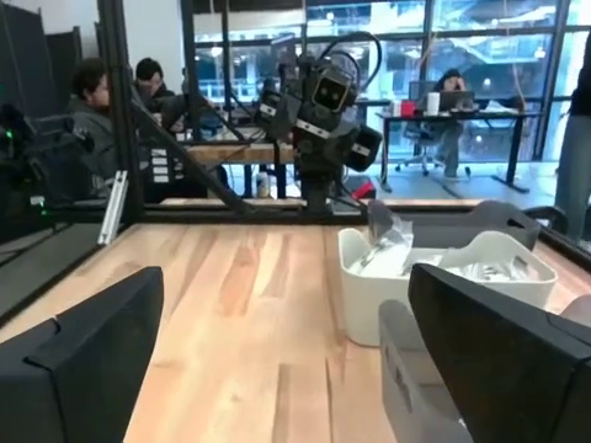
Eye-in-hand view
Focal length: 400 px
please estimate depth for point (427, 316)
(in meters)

0.11 m

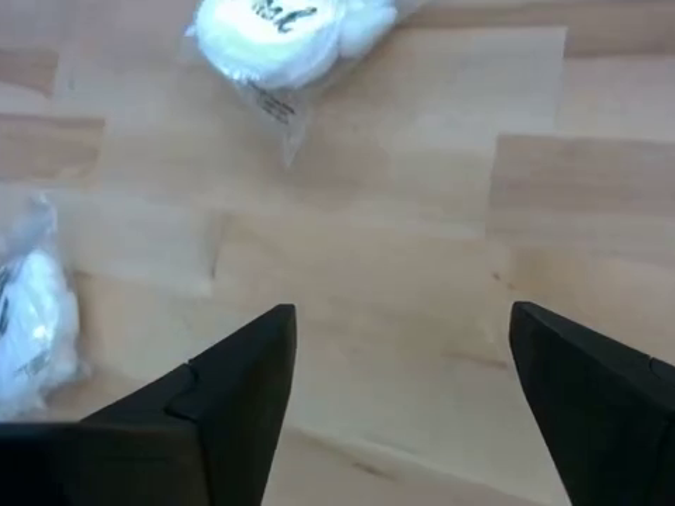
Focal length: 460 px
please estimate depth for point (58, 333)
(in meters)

0.23 m

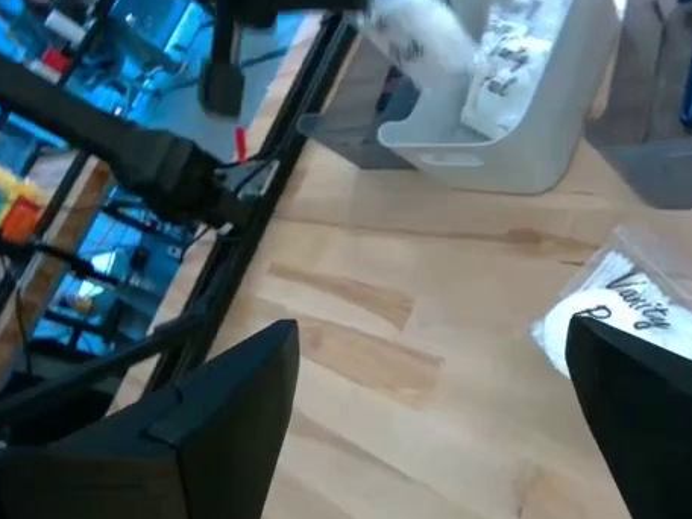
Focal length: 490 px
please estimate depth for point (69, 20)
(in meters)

3.34 m

